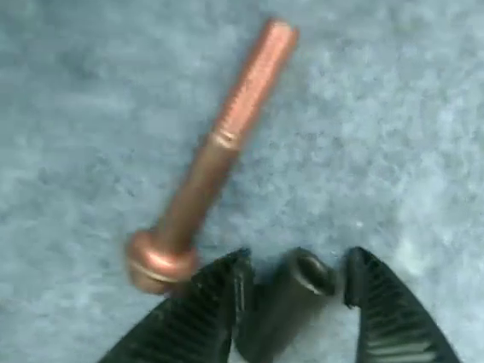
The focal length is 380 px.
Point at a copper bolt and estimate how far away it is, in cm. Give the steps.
Location: (213, 147)
Opposite edges: (140, 290), (296, 42)
Size in the image = sqrt((296 - 140)**2 + (290 - 42)**2) = 293 px
True size ~ 7.3 cm
Depth = focal length * true size / size in the image = 380 * 7.3 / 293 = 9.5 cm
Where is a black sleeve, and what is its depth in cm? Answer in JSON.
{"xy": [282, 313], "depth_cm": 10.8}
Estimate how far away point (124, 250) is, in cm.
11.2
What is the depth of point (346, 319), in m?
0.129
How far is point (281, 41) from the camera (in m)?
0.084
